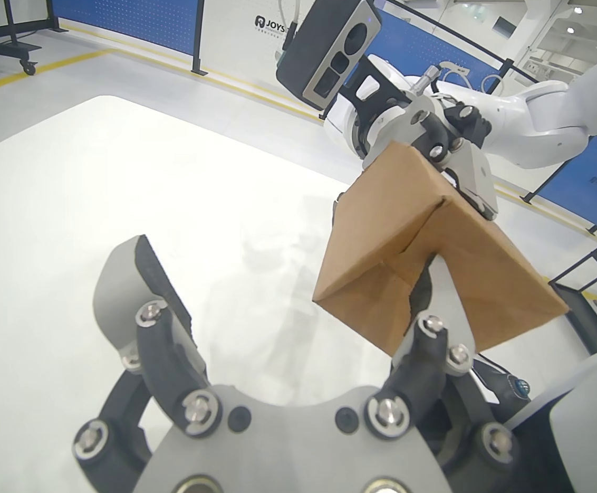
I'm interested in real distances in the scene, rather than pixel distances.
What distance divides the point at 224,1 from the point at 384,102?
2.85m

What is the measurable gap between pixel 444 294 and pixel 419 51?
3.01 metres

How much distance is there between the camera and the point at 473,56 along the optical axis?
2260 mm

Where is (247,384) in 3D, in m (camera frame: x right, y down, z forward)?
(-0.048, 0.129, 0.235)

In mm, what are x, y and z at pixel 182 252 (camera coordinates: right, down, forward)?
(-142, 7, 307)

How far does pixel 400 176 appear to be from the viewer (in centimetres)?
13.8

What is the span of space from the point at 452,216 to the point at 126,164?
0.44m

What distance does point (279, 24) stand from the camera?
2170mm

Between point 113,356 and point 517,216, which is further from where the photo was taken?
point 517,216

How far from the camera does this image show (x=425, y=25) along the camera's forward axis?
213.4cm

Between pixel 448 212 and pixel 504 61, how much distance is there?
11.396 ft

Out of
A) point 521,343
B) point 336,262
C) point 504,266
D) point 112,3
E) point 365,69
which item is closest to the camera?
point 504,266

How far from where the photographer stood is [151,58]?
7.915 feet

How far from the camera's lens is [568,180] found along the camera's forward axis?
2888 mm

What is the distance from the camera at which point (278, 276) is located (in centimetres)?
33.7

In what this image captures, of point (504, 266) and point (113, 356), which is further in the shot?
point (113, 356)

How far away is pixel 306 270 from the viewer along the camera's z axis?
363 millimetres

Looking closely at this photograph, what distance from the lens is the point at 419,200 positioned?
0.11 meters

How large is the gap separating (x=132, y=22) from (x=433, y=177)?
340.6 cm

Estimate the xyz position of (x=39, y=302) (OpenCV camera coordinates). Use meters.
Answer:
(-0.234, 0.050, 0.212)

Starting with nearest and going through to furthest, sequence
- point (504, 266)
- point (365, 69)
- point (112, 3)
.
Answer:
point (504, 266)
point (365, 69)
point (112, 3)

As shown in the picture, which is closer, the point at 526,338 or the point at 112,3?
the point at 526,338

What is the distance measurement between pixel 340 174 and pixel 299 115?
1.07m
